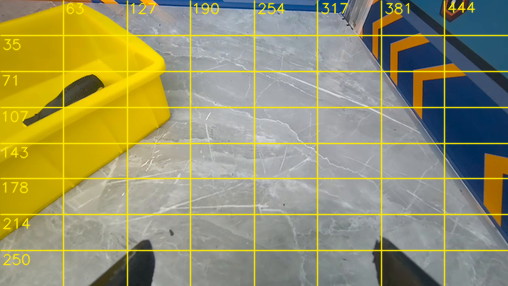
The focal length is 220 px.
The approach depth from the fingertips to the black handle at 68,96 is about 0.173m.
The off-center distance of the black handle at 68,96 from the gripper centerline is 0.215m left.
